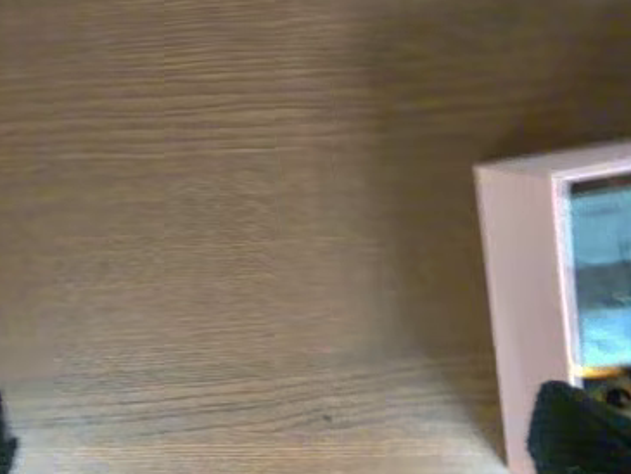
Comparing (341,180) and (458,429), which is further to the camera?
(458,429)

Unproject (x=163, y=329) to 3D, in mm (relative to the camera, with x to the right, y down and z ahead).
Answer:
(-93, 56, 337)

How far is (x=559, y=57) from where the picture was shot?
31.0cm

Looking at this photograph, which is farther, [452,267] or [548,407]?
[452,267]

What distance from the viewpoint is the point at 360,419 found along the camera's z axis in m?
0.345

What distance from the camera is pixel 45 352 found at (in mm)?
339

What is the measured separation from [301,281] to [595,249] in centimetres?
15.3

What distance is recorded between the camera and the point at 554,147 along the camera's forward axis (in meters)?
0.318

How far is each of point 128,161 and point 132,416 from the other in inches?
6.19

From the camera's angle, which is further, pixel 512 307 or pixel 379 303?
pixel 379 303

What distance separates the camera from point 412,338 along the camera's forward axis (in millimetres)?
337

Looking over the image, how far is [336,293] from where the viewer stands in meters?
0.333

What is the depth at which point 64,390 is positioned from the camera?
34.3cm

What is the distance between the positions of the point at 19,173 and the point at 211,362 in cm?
16.1

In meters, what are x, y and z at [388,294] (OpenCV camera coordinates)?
(0.042, 0.033, 0.333)

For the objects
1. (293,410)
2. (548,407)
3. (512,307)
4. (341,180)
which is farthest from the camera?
(293,410)

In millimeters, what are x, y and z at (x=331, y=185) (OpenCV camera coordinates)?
(8, -29, 323)

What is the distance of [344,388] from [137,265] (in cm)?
14.4

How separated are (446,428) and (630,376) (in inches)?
4.14

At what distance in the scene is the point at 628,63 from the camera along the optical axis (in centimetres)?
31.1

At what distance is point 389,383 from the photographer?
0.342 m

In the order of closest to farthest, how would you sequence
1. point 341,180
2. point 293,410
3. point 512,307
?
point 512,307 < point 341,180 < point 293,410

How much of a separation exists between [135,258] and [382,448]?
0.188 m
